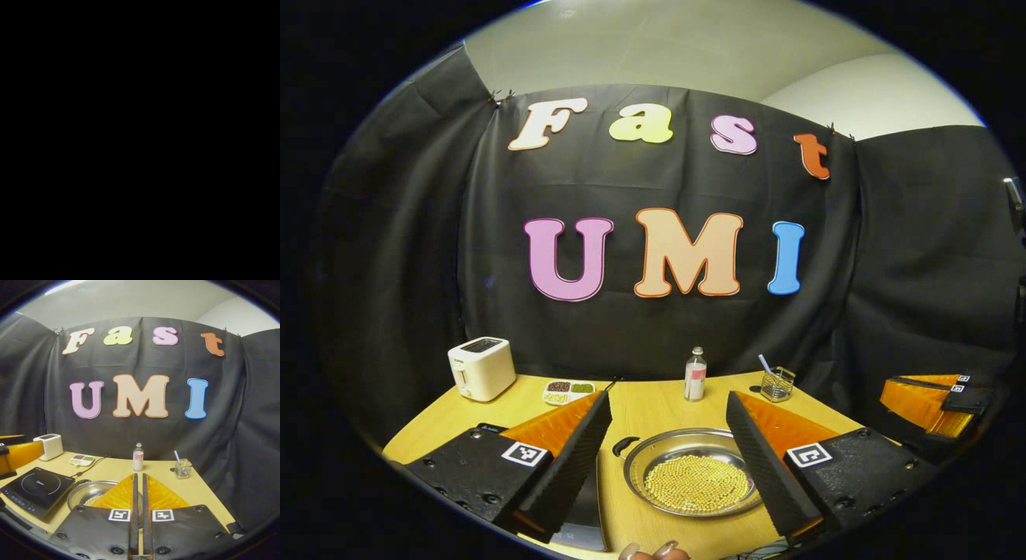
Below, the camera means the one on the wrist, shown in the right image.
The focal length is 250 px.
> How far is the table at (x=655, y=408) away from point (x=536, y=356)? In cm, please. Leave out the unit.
47.2
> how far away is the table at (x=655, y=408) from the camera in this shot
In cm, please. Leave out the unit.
58.6
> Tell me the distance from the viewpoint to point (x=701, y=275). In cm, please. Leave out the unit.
77.0
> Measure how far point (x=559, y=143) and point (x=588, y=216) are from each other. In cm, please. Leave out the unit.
34.9
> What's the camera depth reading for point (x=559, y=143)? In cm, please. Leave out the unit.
71.6
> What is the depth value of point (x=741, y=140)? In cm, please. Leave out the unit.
74.8
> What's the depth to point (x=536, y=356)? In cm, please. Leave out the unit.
78.0
